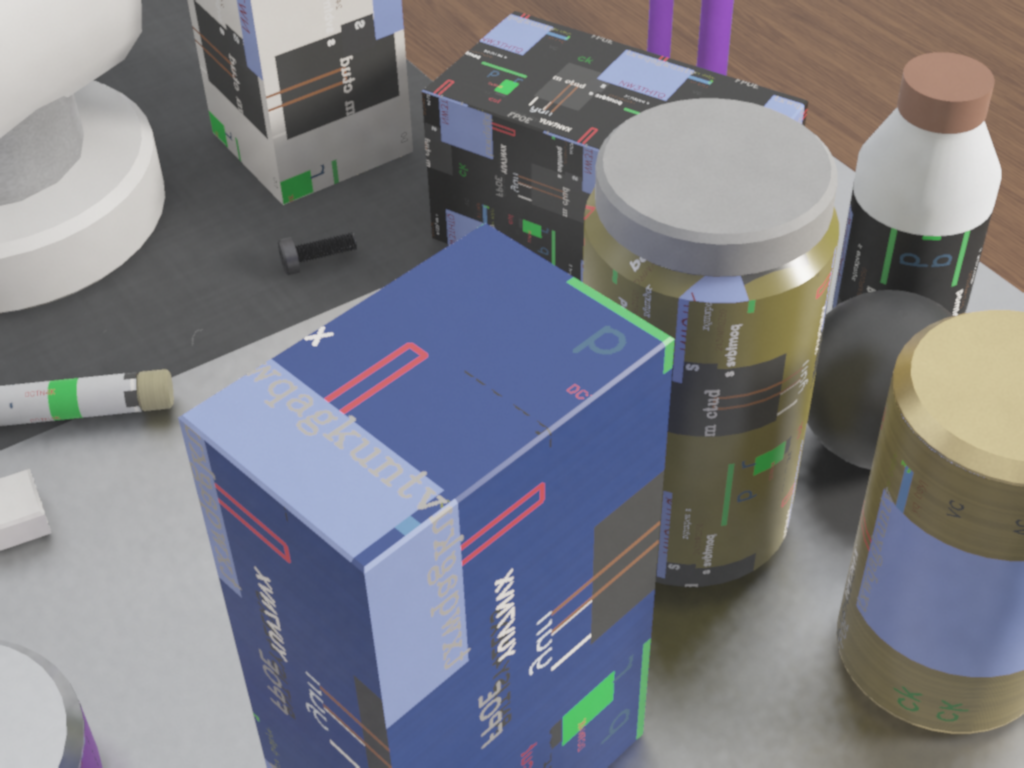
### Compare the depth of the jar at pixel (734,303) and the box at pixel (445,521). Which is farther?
The jar.

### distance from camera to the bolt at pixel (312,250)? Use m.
0.617 m.

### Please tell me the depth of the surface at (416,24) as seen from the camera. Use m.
1.937 m.

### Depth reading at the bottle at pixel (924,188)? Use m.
0.508 m.

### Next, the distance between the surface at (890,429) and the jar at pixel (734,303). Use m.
0.054 m.

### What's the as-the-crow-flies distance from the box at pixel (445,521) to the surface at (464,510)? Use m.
0.006 m.

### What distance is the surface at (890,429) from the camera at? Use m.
0.403 m.

